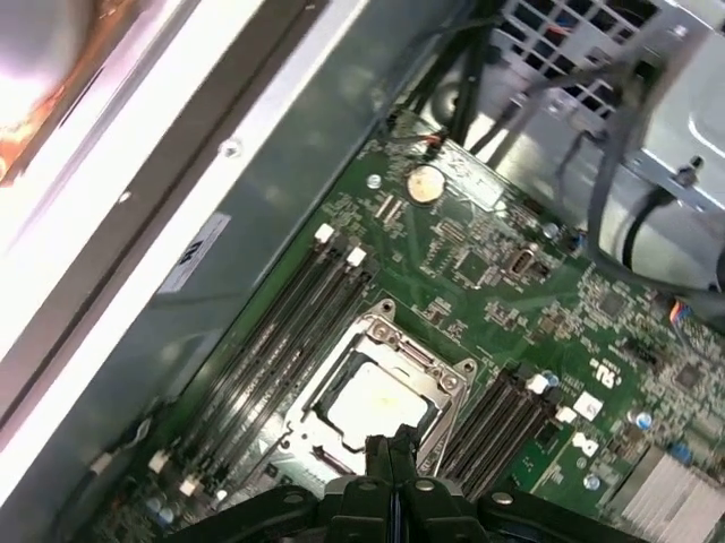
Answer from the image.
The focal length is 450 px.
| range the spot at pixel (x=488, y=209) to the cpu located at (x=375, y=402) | 12.3 cm. |
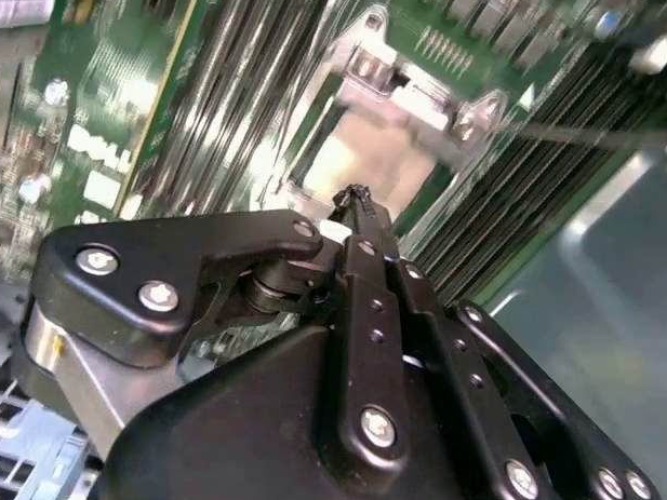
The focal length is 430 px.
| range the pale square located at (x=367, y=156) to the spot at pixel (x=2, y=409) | 23.5 cm. |
